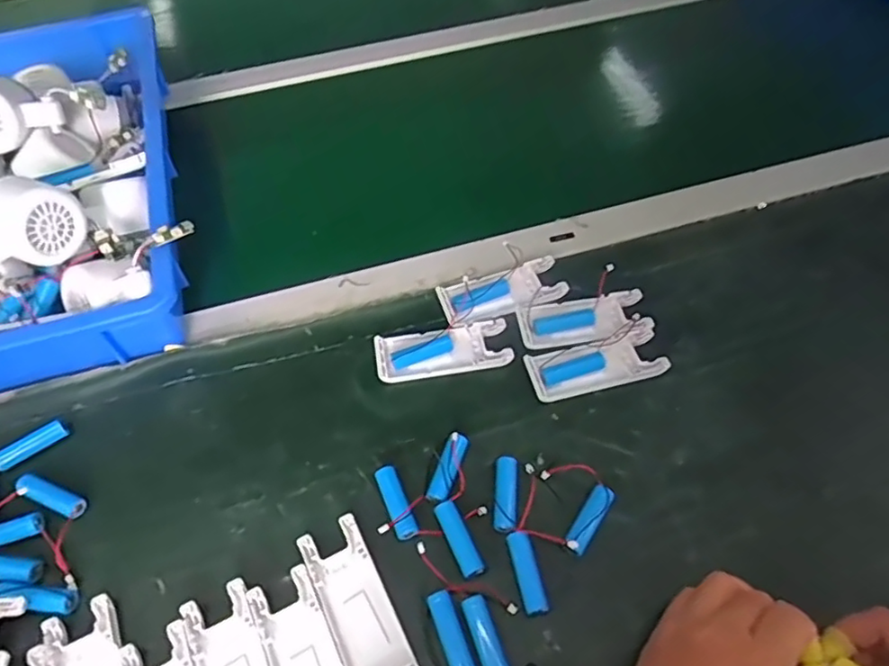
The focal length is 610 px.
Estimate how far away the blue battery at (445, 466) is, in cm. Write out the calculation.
Edge pixels: (462, 434), (435, 501)
Actual span: about 5.1 cm
Span in the image = sqrt((462 - 435)^2 + (501 - 434)^2) = 72 px
Distance = focal length * actual span / span in the image = 610 * 5.1 / 72 = 43.2 cm
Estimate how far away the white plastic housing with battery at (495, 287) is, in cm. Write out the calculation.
Edge pixels: (445, 316), (565, 281)
Actual span: about 10.4 cm
Span in the image = sqrt((565 - 445)^2 + (316 - 281)^2) = 125 px
Distance = focal length * actual span / span in the image = 610 * 10.4 / 125 = 50.8 cm
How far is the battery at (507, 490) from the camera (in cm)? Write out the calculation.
Edge pixels: (506, 455), (505, 533)
Actual span: about 5.3 cm
Span in the image = sqrt((506 - 505)^2 + (533 - 455)^2) = 78 px
Distance = focal length * actual span / span in the image = 610 * 5.3 / 78 = 41.4 cm
